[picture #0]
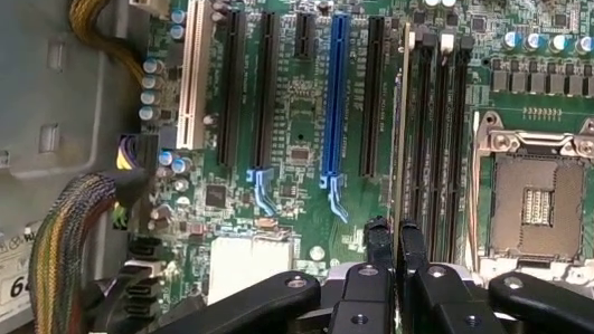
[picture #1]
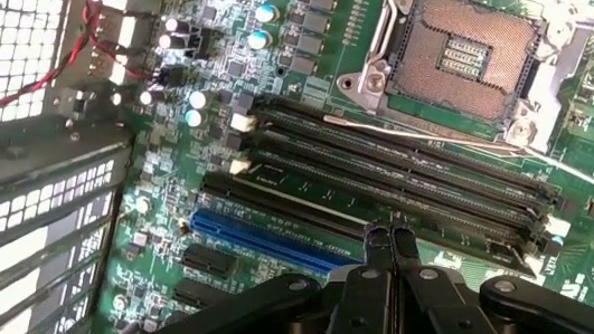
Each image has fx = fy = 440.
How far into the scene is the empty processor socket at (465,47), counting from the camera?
19.9 cm
